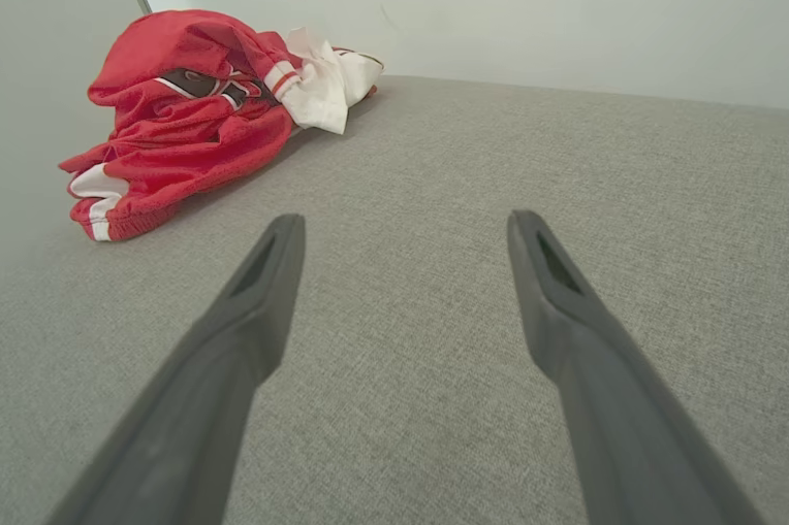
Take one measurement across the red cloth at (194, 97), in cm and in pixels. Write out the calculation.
Physical span ≈ 16.2 cm
Edges: (143, 232), (226, 15)
Apparent span = √((226 − 143)² + (232 − 15)²) = 232 px
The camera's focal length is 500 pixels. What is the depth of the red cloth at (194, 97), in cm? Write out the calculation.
Distance from the camera = focal length × physical span / apparent span = 500 × 16.2 / 232 = 34.9 cm
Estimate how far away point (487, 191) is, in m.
0.283
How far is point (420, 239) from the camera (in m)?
0.260
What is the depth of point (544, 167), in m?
0.292
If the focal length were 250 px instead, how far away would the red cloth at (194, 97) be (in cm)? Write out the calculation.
Distance from the camera = focal length × physical span / apparent span = 250 × 16.2 / 232 = 17.5 cm
